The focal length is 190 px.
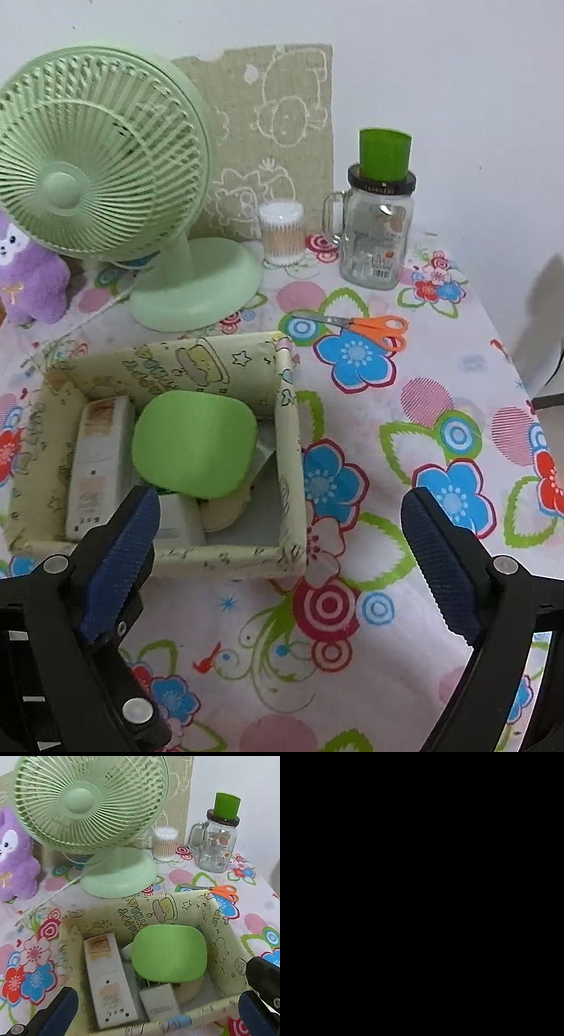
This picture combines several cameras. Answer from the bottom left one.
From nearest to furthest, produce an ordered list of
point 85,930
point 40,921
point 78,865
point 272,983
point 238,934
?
point 272,983 < point 85,930 < point 238,934 < point 40,921 < point 78,865

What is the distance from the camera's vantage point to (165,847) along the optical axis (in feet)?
1.459

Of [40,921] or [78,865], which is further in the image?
[78,865]

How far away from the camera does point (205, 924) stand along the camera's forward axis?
0.253m

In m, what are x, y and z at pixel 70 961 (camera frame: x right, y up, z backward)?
(-0.078, -0.069, -0.194)

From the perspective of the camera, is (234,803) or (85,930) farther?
(234,803)

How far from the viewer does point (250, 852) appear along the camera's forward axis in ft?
1.990

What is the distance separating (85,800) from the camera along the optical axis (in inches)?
8.14

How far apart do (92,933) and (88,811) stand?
0.159 metres

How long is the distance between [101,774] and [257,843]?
600mm

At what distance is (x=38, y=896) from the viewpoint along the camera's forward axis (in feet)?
1.328

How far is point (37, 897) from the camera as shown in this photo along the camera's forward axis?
402 millimetres

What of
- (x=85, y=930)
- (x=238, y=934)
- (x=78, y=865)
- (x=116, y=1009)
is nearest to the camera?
(x=116, y=1009)

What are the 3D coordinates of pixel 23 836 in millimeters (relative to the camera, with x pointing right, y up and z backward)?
(-247, 137, -347)

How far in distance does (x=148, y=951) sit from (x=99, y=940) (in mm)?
69

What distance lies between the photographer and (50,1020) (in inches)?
2.79

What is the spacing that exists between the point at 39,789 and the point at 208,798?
1.372 feet

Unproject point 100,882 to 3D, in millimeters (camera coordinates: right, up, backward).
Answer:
(-82, 30, -397)

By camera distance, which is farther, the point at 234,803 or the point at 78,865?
the point at 78,865

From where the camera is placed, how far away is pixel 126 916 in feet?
0.809

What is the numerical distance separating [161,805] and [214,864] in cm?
22.5

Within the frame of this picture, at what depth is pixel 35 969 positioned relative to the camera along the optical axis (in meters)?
0.276

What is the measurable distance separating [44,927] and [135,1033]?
0.284 meters
